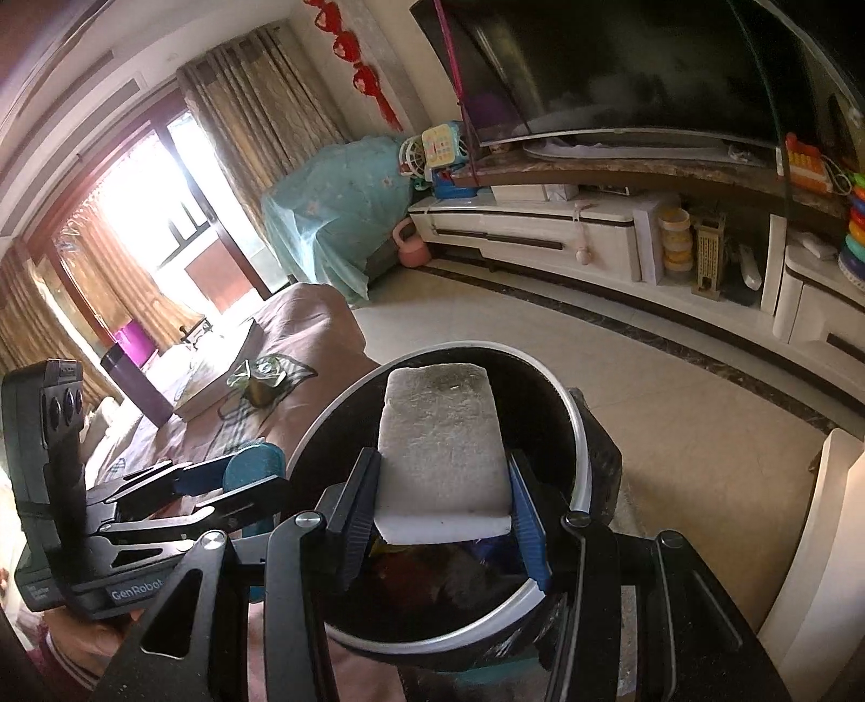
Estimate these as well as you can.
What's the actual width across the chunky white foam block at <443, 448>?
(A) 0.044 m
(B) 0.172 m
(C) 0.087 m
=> A
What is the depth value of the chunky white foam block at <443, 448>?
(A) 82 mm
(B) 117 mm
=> B
